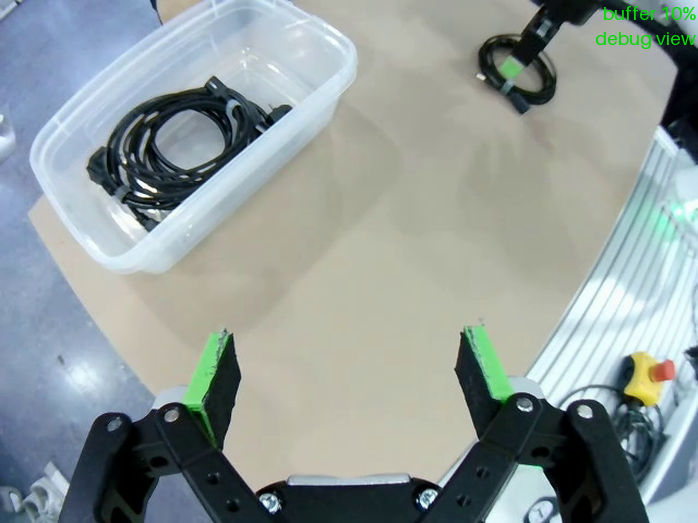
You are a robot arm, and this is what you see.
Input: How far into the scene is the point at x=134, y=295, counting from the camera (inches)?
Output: 15.7 inches
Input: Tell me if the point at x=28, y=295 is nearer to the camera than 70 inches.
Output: Yep
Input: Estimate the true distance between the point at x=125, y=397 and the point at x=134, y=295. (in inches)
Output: 40.8 inches
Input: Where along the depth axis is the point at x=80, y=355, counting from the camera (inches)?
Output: 46.9 inches
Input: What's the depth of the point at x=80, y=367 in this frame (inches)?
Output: 46.5 inches
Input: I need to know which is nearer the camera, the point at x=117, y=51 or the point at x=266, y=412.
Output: The point at x=266, y=412
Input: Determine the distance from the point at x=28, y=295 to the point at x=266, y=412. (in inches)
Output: 57.3 inches
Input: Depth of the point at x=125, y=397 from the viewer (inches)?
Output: 46.4 inches
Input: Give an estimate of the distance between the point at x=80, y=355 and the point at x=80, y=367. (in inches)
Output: 1.7 inches
